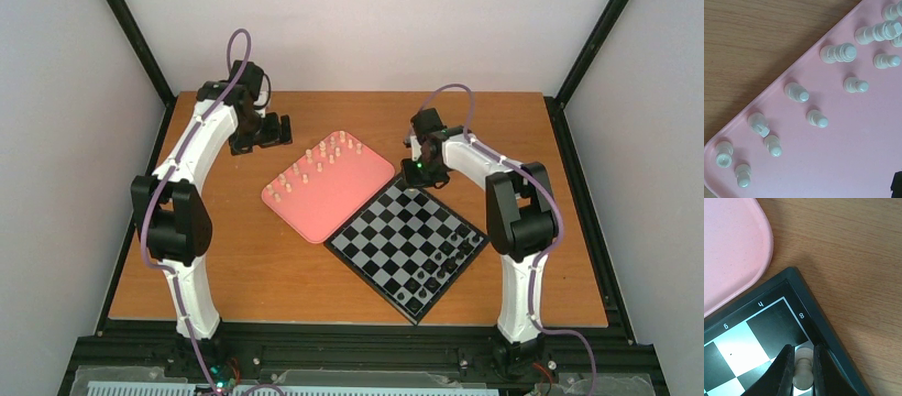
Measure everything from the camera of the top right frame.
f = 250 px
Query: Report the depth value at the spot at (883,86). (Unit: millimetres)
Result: about 274 mm
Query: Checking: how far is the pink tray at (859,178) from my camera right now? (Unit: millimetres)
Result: about 280 mm
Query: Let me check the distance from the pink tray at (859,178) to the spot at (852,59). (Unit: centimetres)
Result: about 14.0 cm
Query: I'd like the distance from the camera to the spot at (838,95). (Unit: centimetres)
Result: about 26.0 cm
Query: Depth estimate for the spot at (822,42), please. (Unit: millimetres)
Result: about 245 mm
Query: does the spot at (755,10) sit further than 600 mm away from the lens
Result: no
